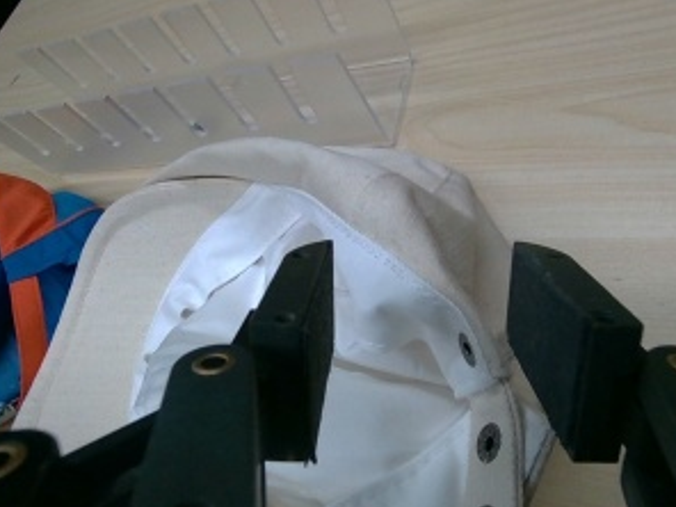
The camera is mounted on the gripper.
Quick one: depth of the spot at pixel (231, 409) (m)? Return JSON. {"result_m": 0.061}
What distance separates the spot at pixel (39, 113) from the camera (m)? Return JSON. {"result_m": 0.323}
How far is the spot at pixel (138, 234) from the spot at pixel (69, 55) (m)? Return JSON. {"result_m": 0.173}
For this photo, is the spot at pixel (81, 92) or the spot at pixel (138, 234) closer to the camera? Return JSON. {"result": "spot at pixel (138, 234)"}
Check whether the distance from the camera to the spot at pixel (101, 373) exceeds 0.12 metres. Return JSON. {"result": true}
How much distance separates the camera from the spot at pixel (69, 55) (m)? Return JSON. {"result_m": 0.374}
